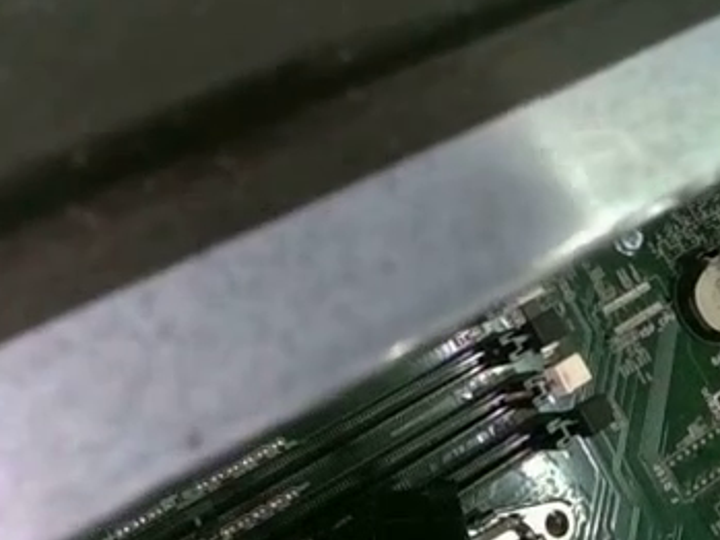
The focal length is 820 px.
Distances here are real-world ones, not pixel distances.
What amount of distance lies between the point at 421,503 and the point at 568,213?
123mm

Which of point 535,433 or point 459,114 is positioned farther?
point 535,433

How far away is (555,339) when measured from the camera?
6.86 inches

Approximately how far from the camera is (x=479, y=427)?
181mm

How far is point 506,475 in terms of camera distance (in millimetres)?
182

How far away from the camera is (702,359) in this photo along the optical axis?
200 millimetres

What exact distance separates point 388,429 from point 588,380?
0.043m

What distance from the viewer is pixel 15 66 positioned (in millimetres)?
27

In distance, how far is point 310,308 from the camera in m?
0.029

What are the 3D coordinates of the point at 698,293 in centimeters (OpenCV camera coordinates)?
(8.2, 0.6, 19.7)

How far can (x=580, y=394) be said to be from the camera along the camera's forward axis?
0.180m

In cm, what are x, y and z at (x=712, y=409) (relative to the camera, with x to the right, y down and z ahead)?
(8.5, 3.3, 19.8)

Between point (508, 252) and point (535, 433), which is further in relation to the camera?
point (535, 433)

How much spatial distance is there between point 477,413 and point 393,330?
0.156 meters

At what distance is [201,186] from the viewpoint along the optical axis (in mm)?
29

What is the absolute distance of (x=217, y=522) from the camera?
16.7cm

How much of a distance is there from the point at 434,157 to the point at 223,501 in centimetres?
14.9

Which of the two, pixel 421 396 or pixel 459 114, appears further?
pixel 421 396

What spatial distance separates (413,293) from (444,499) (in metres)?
0.127

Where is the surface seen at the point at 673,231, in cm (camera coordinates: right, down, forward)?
(7.9, -1.0, 20.5)
